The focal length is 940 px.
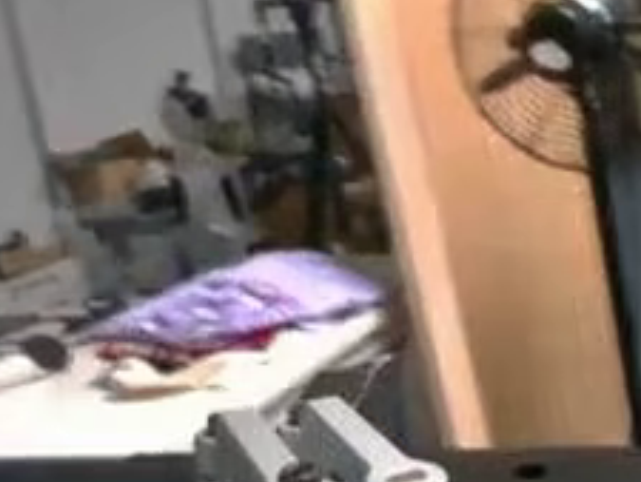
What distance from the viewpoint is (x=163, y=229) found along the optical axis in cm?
304.2

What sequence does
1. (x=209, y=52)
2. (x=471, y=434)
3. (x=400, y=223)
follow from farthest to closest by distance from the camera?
(x=209, y=52) → (x=471, y=434) → (x=400, y=223)

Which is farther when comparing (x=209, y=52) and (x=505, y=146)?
(x=209, y=52)

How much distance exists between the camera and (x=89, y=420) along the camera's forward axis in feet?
3.659

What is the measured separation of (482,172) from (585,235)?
26.6cm

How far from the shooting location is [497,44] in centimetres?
179.7

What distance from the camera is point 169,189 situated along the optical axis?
3.121m

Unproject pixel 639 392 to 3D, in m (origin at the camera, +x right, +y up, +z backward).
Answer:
(0.554, -0.267, -1.591)

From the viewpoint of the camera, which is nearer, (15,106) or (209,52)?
(15,106)

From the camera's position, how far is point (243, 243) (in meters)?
3.330

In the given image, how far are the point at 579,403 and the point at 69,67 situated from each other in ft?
11.337

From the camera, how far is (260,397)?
107.3 cm

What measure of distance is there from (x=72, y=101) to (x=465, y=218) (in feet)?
10.355

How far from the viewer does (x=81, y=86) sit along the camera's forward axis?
484.3cm

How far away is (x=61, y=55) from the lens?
15.589 ft

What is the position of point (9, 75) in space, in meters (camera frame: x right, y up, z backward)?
(-1.346, 0.750, -4.535)

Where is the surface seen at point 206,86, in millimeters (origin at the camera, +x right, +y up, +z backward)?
(-615, 876, -5522)

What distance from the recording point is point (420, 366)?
1387 millimetres

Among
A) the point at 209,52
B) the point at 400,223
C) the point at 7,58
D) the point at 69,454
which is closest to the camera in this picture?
the point at 69,454

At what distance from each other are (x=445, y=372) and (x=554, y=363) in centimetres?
84.9

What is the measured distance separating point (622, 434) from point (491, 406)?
0.302m

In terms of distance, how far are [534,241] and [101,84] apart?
3360mm

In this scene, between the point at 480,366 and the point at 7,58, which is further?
the point at 7,58
